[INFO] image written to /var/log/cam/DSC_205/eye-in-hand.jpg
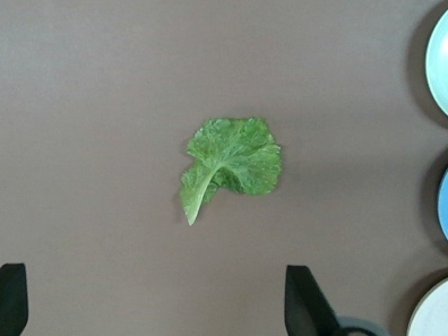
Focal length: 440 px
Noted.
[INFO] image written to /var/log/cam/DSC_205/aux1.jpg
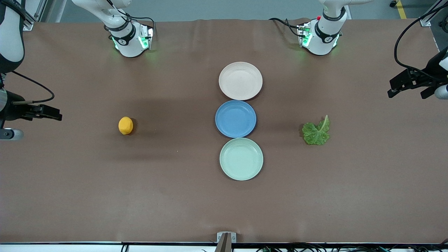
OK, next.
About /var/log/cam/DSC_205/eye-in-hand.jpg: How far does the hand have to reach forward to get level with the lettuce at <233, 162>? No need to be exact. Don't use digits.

forty-four centimetres

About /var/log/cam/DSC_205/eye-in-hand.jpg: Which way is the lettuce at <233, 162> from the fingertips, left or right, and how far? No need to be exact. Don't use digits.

right: eight centimetres

